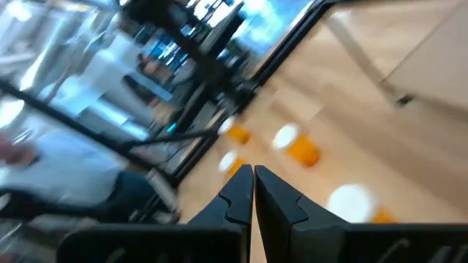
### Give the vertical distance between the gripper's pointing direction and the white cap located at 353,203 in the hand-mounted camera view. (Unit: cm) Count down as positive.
8.1

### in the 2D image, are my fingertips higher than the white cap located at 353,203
yes

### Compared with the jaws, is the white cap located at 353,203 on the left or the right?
right

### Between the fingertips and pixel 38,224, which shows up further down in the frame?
pixel 38,224

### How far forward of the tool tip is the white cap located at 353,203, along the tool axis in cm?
8.5

